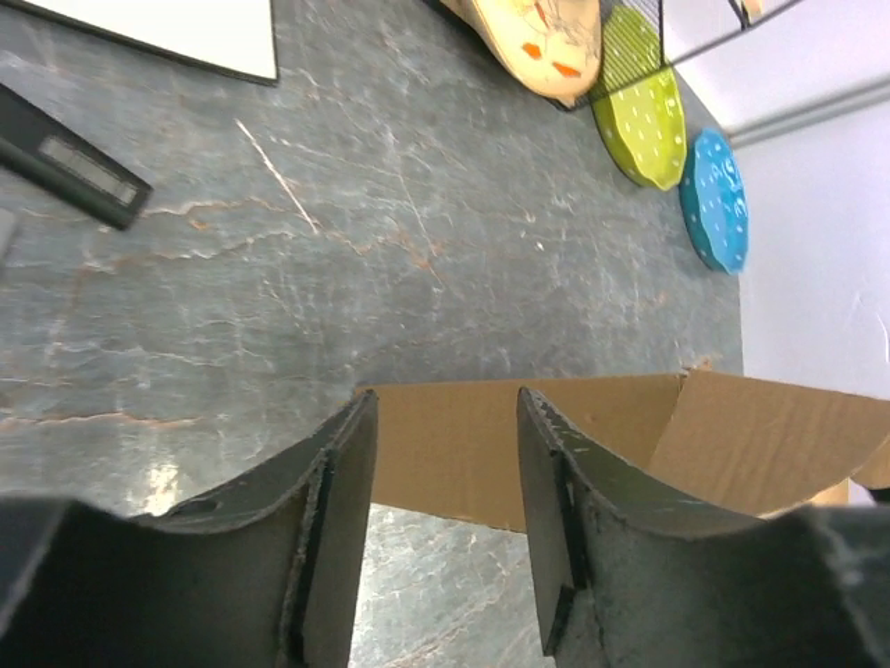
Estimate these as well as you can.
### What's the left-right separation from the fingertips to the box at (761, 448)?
For the box at (761, 448): 8.5 centimeters right.

